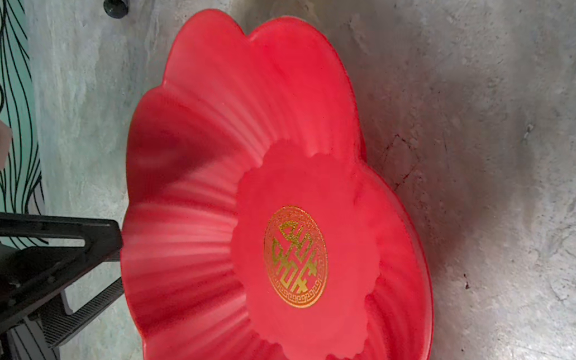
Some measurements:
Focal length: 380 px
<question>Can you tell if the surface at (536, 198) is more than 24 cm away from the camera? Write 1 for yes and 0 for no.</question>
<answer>0</answer>
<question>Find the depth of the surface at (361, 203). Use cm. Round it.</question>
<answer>20 cm</answer>
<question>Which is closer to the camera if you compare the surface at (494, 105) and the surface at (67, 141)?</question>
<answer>The surface at (494, 105)</answer>
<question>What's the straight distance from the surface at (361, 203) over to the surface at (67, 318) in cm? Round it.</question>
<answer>23 cm</answer>
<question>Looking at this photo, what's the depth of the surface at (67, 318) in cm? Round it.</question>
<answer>31 cm</answer>
